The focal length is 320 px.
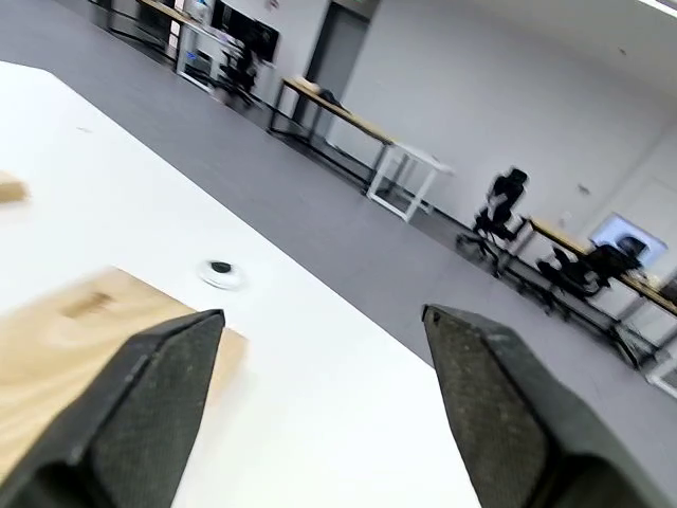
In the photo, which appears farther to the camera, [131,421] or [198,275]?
[198,275]

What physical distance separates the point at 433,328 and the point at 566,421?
1.73 inches

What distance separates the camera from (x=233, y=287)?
0.35 m

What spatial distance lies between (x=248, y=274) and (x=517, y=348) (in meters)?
0.34

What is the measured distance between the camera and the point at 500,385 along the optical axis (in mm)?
61

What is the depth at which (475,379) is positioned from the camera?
0.228 ft

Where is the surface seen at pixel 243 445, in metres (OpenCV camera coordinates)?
(-0.065, 0.119, 0.227)

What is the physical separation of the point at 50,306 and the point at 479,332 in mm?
263

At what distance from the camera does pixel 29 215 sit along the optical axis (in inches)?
12.36

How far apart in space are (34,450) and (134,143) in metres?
0.60

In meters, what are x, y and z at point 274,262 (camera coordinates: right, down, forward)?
(-0.080, -0.018, 0.421)

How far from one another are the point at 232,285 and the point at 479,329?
31.9 cm

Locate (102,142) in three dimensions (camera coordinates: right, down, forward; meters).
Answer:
(-0.354, -0.204, 0.486)

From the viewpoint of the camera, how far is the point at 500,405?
6.1 centimetres

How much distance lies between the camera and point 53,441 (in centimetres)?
4.8

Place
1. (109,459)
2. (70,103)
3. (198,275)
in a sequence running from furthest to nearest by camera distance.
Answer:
(70,103), (198,275), (109,459)

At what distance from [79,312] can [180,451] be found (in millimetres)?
199

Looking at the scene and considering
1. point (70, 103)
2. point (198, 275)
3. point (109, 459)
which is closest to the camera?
point (109, 459)

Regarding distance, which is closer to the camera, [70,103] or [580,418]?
[580,418]

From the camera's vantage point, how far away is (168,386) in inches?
2.68

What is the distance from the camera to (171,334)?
72 mm

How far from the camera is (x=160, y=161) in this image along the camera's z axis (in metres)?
0.51
